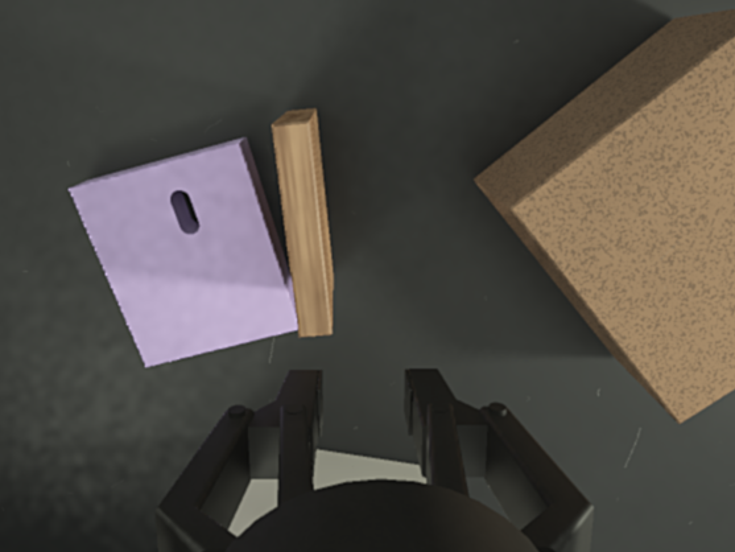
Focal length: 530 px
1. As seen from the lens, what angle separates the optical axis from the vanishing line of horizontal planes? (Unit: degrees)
68
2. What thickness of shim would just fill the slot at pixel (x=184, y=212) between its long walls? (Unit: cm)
0.9
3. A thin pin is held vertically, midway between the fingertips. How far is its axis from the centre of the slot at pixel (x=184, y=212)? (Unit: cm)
8.3
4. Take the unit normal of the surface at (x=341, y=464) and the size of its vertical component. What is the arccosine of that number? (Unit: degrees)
90
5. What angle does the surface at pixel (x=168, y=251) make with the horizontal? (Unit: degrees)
0
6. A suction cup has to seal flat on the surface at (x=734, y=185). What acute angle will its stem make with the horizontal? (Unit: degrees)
90
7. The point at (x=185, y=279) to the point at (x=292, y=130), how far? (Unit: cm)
9.7
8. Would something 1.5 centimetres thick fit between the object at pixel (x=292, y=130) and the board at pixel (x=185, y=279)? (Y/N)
N.
